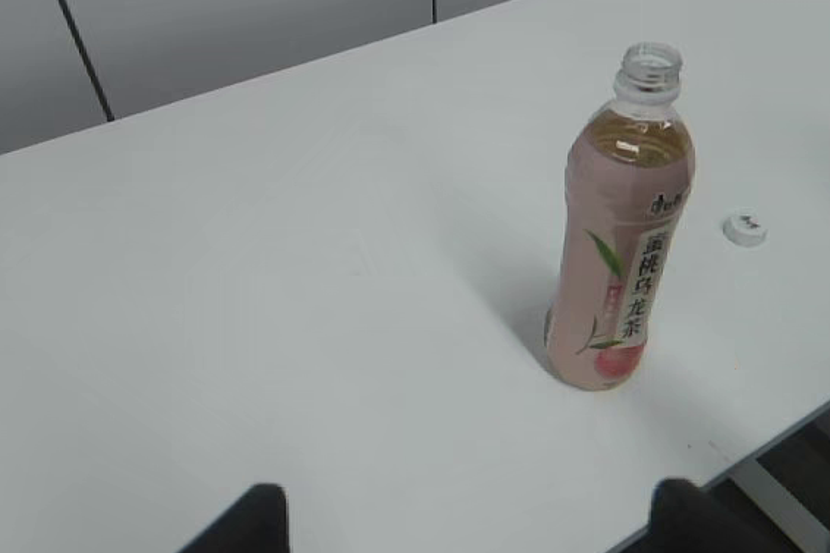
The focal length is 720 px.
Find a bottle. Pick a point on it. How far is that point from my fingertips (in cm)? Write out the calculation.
Where the fingertips would meet: at (469, 535), depth ≈ 12.0 cm
Bottle: at (631, 162), depth ≈ 33.1 cm
Forward = object depth - fingertip depth = 33.1 - 12.0 = 21.1 cm
Right of the fingertips ≈ 7.9 cm
Down from the fingertips ≈ -10.9 cm
Straight-line distance = √(forward² + right² + down²) = √(21.1² + 7.9² + (-10.9)²) = 25.0 cm
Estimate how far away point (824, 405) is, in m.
0.440
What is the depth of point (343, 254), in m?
0.536
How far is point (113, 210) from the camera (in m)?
0.576
